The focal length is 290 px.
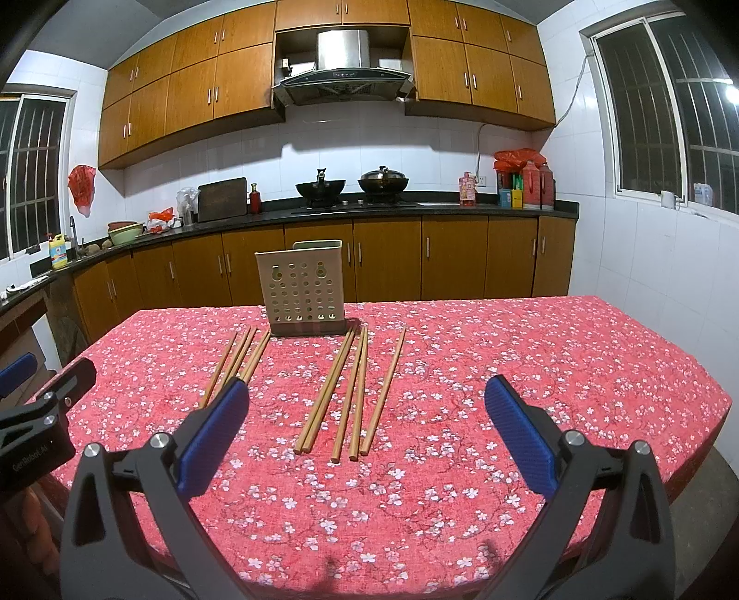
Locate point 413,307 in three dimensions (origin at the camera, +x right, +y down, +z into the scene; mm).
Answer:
(89, 12, 560)

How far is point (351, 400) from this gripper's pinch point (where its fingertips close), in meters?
0.197

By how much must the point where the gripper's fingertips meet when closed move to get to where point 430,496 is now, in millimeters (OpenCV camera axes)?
(49, 122, 58)

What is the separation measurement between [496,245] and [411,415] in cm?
157.5

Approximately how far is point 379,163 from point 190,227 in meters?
1.409

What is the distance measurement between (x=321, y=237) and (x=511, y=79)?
178.7cm

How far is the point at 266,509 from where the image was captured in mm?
173

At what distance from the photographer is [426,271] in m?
1.627

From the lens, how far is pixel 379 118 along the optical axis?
1.789 metres

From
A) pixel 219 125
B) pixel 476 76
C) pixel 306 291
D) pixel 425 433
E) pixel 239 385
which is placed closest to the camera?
pixel 239 385

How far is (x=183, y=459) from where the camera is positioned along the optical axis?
56 millimetres

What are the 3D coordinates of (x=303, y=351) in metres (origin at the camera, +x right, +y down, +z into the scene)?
(-0.098, 0.076, 0.414)

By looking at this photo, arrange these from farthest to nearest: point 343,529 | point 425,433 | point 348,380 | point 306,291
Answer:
point 306,291 > point 348,380 > point 425,433 > point 343,529

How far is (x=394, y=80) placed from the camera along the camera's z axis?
53.51 inches

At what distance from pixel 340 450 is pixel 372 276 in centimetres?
140.4

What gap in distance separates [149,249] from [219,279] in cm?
57.6

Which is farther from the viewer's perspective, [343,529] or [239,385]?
[343,529]

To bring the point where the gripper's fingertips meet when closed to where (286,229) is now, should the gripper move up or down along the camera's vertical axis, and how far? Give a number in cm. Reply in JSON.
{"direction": "up", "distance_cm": 42.8}

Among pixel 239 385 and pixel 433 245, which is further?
pixel 433 245

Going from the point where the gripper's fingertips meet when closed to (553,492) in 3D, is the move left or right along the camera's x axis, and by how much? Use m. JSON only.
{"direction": "right", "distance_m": 0.047}

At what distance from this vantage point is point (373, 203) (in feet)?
5.632

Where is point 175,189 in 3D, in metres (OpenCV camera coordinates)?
(-1.598, -0.920, 1.817)

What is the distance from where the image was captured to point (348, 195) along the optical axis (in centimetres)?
196.7

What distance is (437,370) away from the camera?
1.171 ft

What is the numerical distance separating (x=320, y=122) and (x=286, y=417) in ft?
6.858

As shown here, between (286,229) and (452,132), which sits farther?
(452,132)

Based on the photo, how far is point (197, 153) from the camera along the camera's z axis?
68.71 inches
